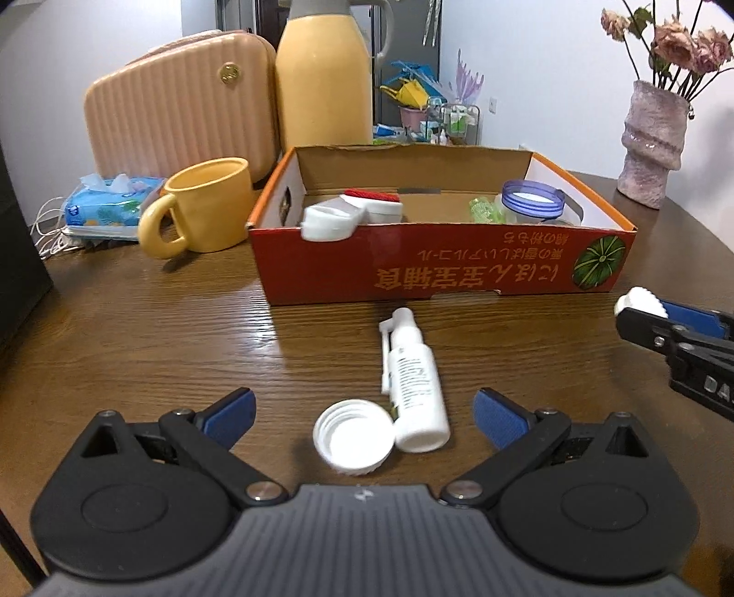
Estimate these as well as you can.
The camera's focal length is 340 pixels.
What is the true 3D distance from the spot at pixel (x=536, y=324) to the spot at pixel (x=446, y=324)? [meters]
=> about 0.075 m
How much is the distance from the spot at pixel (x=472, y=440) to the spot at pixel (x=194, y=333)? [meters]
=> about 0.216 m
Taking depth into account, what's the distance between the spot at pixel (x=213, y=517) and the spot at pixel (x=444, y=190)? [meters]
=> about 0.457 m
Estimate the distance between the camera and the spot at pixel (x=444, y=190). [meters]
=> about 0.439 m
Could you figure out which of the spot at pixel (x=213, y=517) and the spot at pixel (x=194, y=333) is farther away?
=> the spot at pixel (x=194, y=333)
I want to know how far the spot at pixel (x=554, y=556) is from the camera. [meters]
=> about 0.038 m
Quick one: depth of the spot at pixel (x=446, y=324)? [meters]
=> about 0.252 m
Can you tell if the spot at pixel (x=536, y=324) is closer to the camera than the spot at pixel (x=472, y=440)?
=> no
